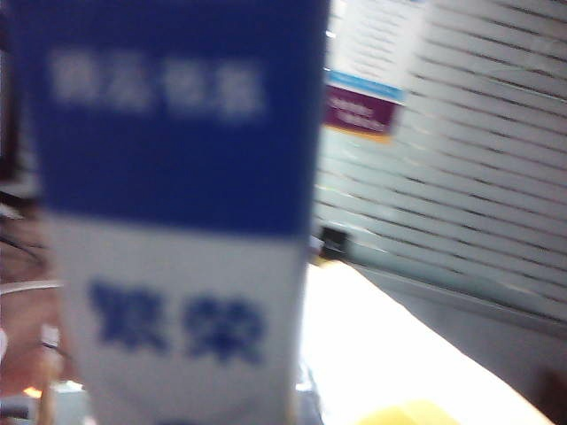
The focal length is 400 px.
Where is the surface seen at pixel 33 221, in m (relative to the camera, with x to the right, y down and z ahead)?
(-0.820, 0.026, 1.287)

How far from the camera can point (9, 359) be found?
0.65 metres

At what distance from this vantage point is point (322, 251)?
4.972 feet

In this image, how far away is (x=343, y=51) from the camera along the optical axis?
4.600ft

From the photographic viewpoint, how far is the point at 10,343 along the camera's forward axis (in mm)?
688

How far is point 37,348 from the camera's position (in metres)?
0.69

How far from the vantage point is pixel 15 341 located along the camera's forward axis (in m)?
0.70

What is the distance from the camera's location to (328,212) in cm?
157.3

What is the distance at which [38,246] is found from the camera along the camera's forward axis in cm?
111.3

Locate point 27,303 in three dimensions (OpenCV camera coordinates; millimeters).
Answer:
(-540, 184, 827)

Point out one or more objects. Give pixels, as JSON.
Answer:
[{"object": "blurred blue-and-white cover", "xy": [178, 177]}]
